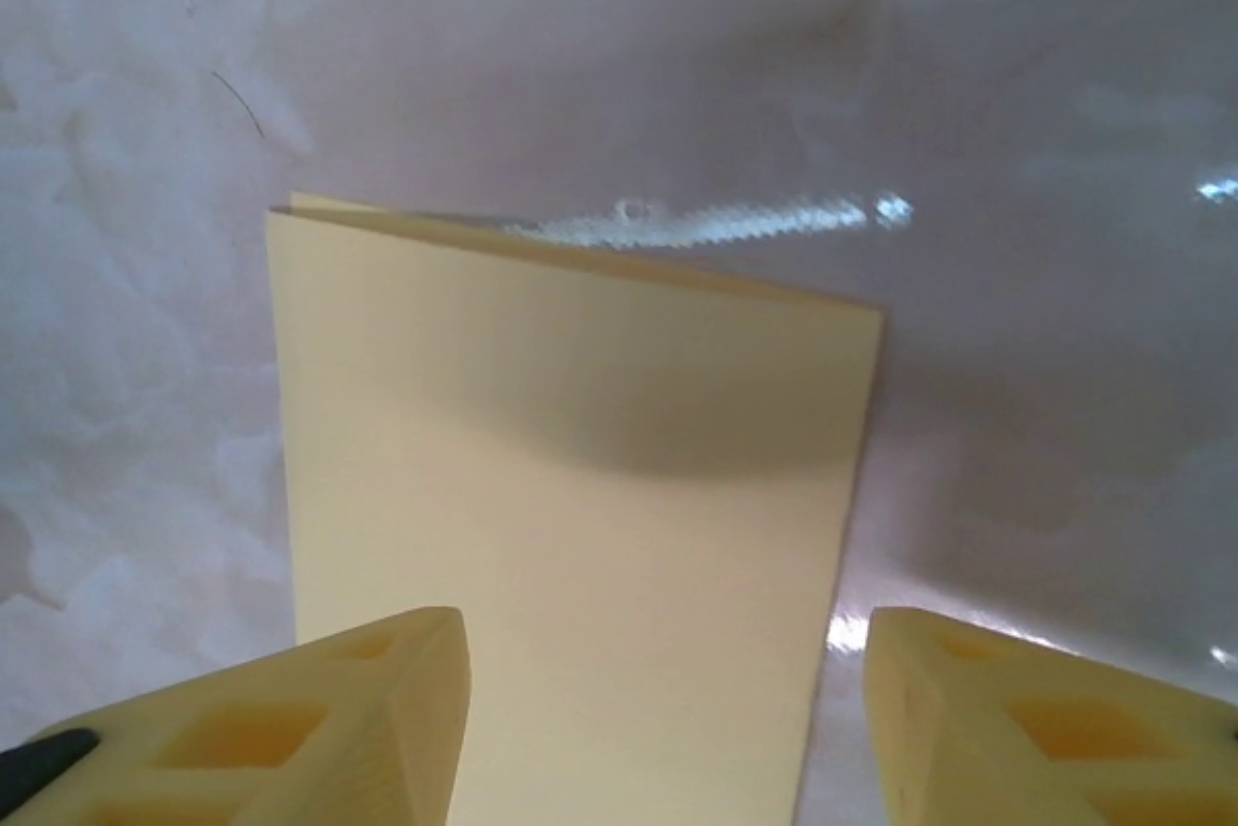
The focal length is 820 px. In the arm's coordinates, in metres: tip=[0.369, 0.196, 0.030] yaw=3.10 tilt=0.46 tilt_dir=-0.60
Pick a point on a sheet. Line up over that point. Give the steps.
Sheet: at (580, 495)
Where the gripper would land: (721, 570)
Error right in the picture ≈ -0.021 m
Error up in the picture ≈ 0.008 m
Picture right, in the arm's axes = (cos(yaw), sin(yaw)) = (cos(3.10), sin(3.10)) = (-0.999, 0.042)
Picture up, in the arm's axes = (-sin(yaw), cos(yaw)) = (-0.042, -0.999)
Move = error right · picture right + error up · picture up = -0.021 · (-0.999, 0.042) + 0.008 · (-0.042, -0.999) = (0.021, -0.009) m
Goal = tip + move = (0.369, 0.196) + (0.021, -0.009) = (0.390, 0.187) m
Length of the move = √(0.021² + (-0.009)²) = 0.023 m
Lined up to begin with (within 0.02 m)? 0.023 ≥ 0.02, so no
